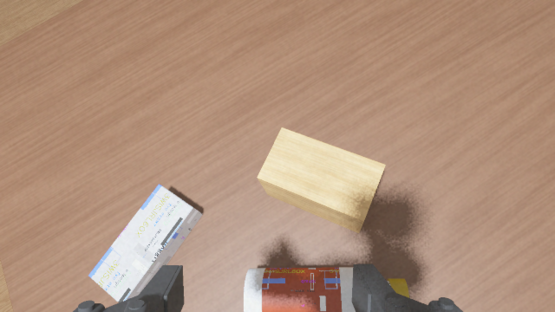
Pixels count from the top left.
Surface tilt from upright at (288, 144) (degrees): 90
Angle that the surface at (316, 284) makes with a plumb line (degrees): 67
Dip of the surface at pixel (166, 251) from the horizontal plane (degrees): 89
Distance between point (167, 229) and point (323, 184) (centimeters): 15.8
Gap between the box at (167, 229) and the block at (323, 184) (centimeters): 7.2
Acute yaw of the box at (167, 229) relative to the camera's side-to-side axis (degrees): 56
